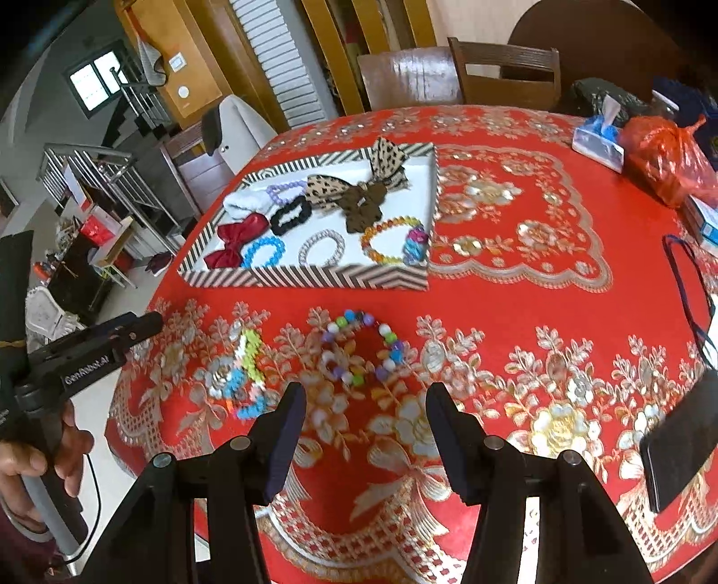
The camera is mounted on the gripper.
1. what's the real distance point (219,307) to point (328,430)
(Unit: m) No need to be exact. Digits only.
0.21
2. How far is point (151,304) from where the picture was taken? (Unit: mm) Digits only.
372
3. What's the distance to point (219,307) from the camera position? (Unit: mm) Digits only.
310
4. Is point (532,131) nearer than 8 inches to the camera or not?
Nope
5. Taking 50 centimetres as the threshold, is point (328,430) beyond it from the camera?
Nope
